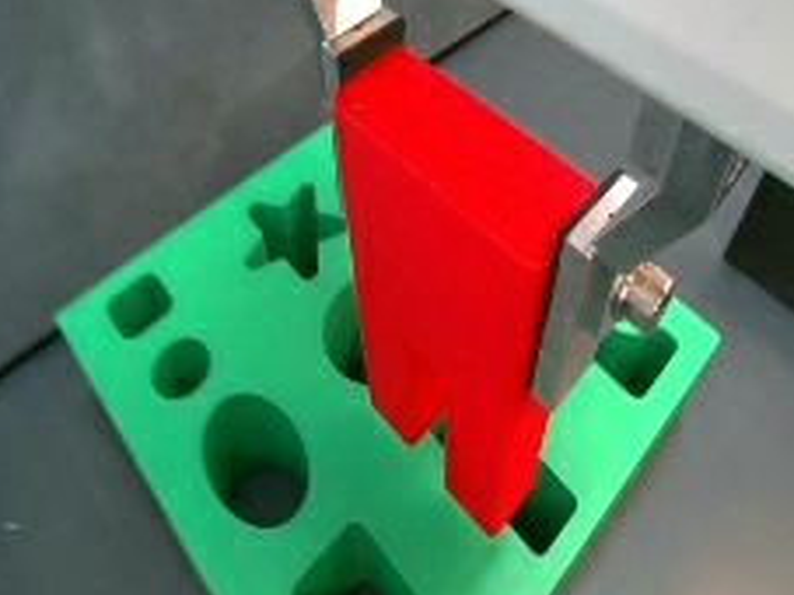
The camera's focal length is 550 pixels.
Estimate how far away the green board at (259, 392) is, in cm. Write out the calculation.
True size ~ 23.7 cm
Edges: (99, 285), (555, 591)
Apparent size = sqrt((555 - 99)**2 + (591 - 285)**2) = 549 px
Depth = focal length * true size / apparent size = 550 * 23.7 / 549 = 23.7 cm
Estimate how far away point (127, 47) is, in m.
0.322
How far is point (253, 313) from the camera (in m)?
0.262
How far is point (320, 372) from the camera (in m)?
0.248
